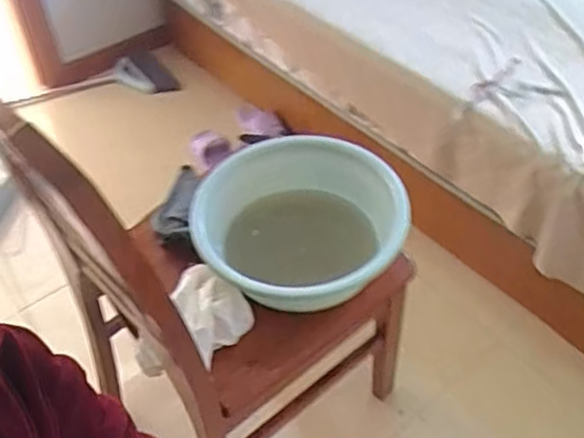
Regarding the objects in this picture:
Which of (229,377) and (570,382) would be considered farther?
(570,382)

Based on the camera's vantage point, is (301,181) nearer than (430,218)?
Yes

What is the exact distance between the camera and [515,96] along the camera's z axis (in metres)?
1.31

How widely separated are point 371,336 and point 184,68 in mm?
1433

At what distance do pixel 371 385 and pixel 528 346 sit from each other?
1.161ft

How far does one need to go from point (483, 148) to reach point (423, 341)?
43.6 cm

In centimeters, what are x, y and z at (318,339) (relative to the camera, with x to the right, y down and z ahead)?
(4.1, 18.4, 100.4)

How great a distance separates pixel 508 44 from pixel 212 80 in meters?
1.09

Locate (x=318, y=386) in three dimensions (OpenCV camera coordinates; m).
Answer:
(0.046, 0.295, 1.157)

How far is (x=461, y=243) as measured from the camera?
4.695 feet

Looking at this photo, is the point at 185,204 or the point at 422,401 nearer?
the point at 185,204

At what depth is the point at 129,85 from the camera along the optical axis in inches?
88.93

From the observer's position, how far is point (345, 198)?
45.65 inches

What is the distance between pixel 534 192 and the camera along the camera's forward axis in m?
1.24

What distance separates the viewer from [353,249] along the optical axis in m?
1.09

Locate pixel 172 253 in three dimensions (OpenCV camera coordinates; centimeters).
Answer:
(-20.8, 6.0, 115.4)

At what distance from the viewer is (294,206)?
113.9cm

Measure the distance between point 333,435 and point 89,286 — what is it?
2.062 feet

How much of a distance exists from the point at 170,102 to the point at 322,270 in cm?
130.7

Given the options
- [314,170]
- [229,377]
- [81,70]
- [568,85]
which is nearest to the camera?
[229,377]

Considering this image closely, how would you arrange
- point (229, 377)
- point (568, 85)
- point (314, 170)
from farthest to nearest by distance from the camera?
point (568, 85), point (314, 170), point (229, 377)

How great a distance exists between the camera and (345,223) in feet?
3.64

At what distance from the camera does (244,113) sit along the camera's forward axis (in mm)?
2006
